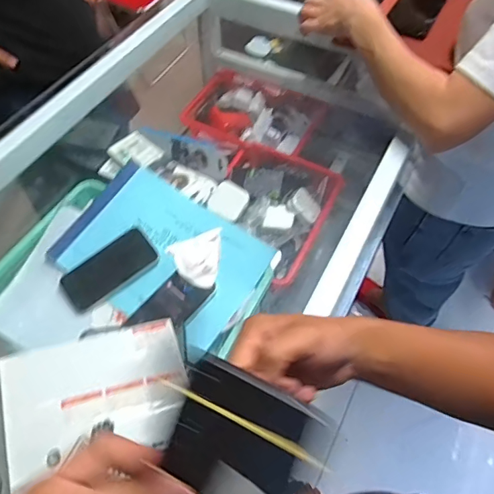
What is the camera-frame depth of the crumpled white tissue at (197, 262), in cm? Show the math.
Edges: (209, 230), (209, 289)
True span parallel to the image plane ~ 6.6 cm
Apparent span = 289 - 230 = 59 px
Focal length ~ 450 px
Distance = focal length * true span / apparent span = 450 * 6.6 / 59 = 50.3 cm
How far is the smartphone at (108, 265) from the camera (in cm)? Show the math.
Edges: (67, 300), (150, 242)
True span parallel to the image plane ~ 15.8 cm
Apparent span = sqrt((150 - 67)**2 + (300 - 242)**2) = 101 px
Distance = focal length * true span / apparent span = 450 * 15.8 / 101 = 70.4 cm
